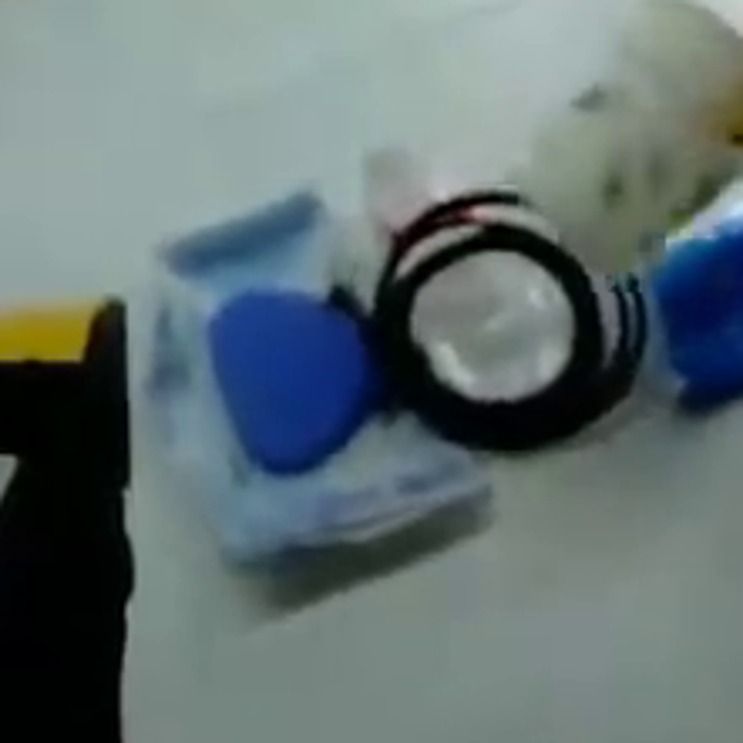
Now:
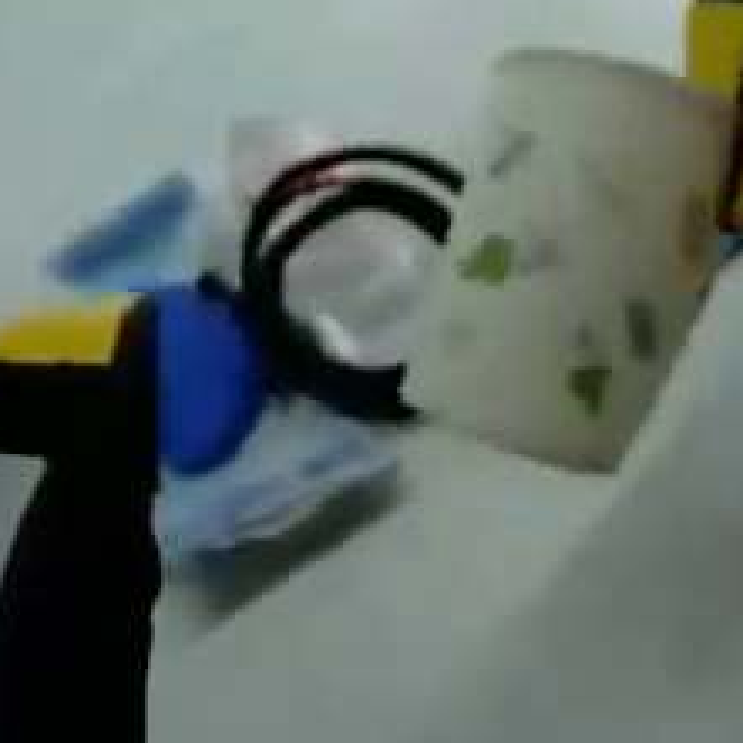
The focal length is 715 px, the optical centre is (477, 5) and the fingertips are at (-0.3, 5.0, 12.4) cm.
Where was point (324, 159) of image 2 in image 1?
[463, 200]
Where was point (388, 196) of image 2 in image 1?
[521, 241]
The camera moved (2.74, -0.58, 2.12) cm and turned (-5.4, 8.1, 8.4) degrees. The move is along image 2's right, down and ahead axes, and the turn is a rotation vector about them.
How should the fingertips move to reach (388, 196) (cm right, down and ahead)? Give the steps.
Match in image 1: (521, 241)
Lens distortion: too large to triangulate
Depth by eye ≈ 27.6 cm
Right of the camera ≈ -3.6 cm
Down from the camera ≈ 7.6 cm
Offset = (right, down, depth) − fingertips = (-3.6, 7.6, 27.6) − (-0.3, 5.0, 12.4) = (-3.3, 2.6, 15.2) cm
Between the fingers? no
